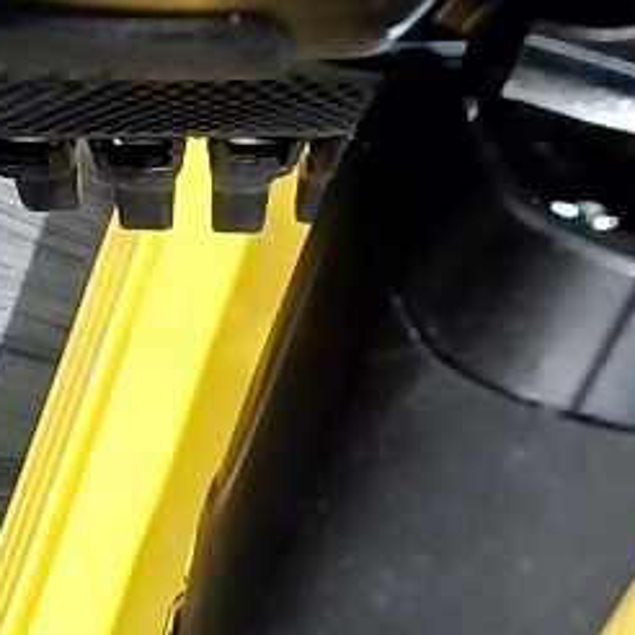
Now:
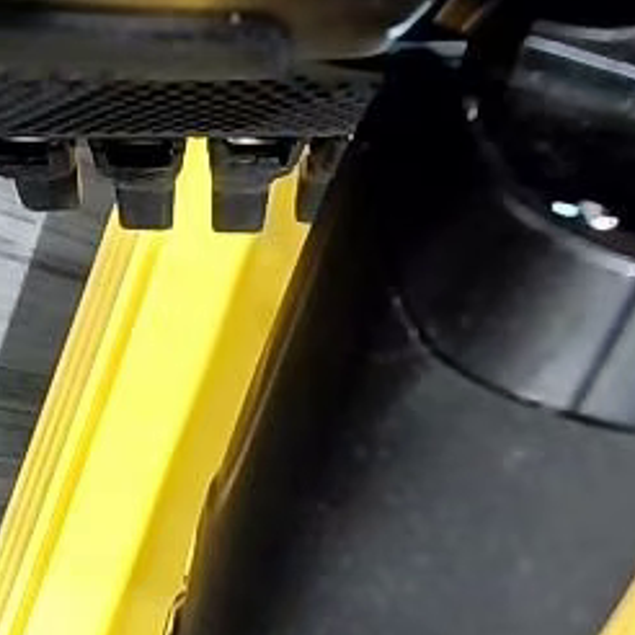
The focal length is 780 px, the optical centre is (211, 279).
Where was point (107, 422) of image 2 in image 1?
[73, 514]
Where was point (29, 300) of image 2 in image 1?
out of view
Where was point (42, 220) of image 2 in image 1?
[12, 306]
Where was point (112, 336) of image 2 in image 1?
[78, 429]
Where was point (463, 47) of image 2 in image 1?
on the gripper
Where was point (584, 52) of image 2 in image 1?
on the gripper
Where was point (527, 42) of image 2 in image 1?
on the gripper
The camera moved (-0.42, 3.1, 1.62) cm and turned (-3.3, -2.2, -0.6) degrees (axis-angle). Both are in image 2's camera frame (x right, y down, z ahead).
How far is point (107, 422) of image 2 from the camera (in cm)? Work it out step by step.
Match in image 1: (73, 514)
Lens distortion: small
Without the rotation = (73, 514) rotated by (3.3, 2.2, 0.6) degrees = (103, 463)
Shift in y = 463 - 422 = 41 px
Pixels from centre = 463 - 279 = 184 px
Depth = (focal length * move down - pixels from centre * move ahead) / shift = (780 * 3.1 - 184 * 1.62) / 41 = (2418 - 298.08) / 41 = 2119.92 / 41 = 51.7 cm
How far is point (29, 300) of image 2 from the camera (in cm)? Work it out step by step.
Match in image 1: out of view, so can't triangulate
Depth by eye: about 66.0 cm
